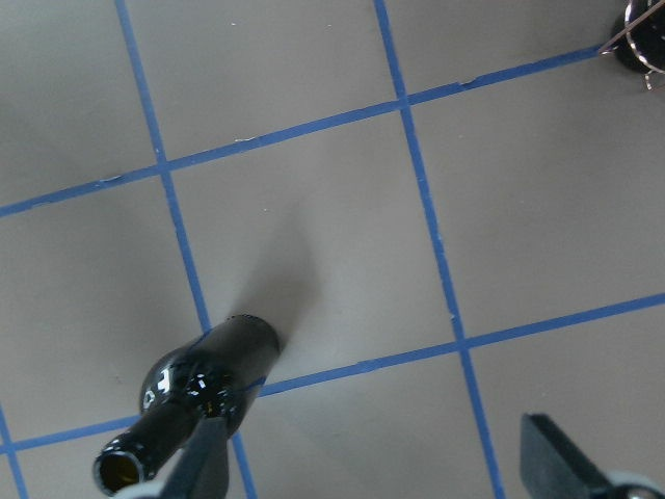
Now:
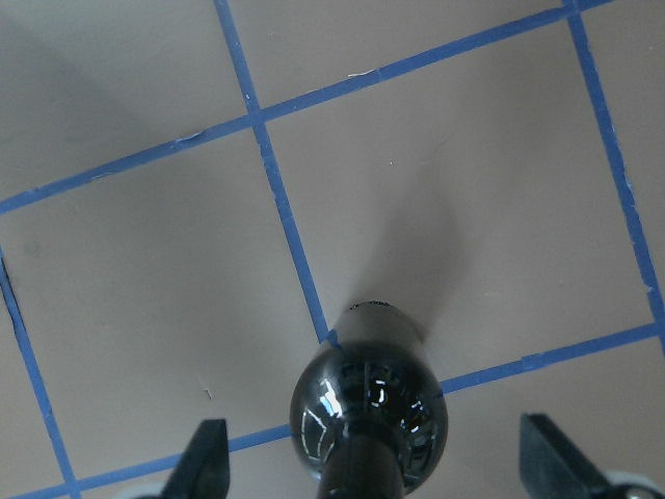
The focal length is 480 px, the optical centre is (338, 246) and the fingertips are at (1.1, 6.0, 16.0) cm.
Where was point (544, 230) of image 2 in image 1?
[378, 267]
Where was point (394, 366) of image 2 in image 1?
[214, 367]
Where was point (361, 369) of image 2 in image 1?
[191, 366]
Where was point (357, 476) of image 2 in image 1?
[151, 426]
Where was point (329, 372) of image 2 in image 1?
[170, 365]
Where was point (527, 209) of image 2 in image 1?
[365, 250]
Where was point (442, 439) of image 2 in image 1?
[241, 411]
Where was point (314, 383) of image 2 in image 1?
[158, 370]
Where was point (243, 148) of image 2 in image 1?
[152, 190]
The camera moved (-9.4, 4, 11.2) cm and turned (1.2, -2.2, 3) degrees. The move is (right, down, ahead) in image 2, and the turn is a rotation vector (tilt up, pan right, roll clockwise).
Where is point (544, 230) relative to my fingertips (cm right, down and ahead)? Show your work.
In image 1: (378, 267)
Lens distortion: small
Corrected for the turn = (378, 267) rotated by (-1.2, 2.2, -3) degrees = (398, 275)
Parallax in x = 398 - 544 = -146 px
Pixels from centre = 398 - 338 = 60 px
Depth = (focal length · move right - pixels from centre · move ahead) / parallax = (480 · (-9.4) - 60 · 11.2) / (-146) = (-4512 - 672) / (-146) = -5184 / (-146) = 35.5 cm
Right of the camera = (x - centre x) · depth / focal length = (544 - 338) · 35.5 / 480 = 15.2 cm
Down from the camera = (y - centre y) · depth / focal length = (230 - 246) · 35.5 / 480 = -1.2 cm
Offset = (right, down, depth) - fingertips = (15.2, -1.2, 35.5) - (1.1, 6.0, 16.0) = (14.1, -7.2, 19.5) cm
Between the fingers? no
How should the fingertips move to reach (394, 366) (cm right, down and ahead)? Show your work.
In image 1: (214, 367)
Lens distortion: small
Corrected for the turn = (214, 367) rotated by (-1.2, 2.2, -3) degrees = (240, 382)
Parallax in x = 240 - 394 = -154 px
Pixels from centre = 240 - 338 = -98 px
Depth = (focal length · move right - pixels from centre · move ahead) / parallax = (480 · (-9.4) - (-98) · 11.2) / (-154) = (-4512 - (-1097.6)) / (-154) = -3414.4 / (-154) = 22.2 cm
Right of the camera = (x - centre x) · depth / focal length = (394 - 338) · 22.2 / 480 = 2.6 cm
Down from the camera = (y - centre y) · depth / focal length = (366 - 246) · 22.2 / 480 = 5.5 cm
Offset = (right, down, depth) - fingertips = (2.6, 5.5, 22.2) - (1.1, 6.0, 16.0) = (1.5, -0.5, 6.2) cm
Between the fingers? no
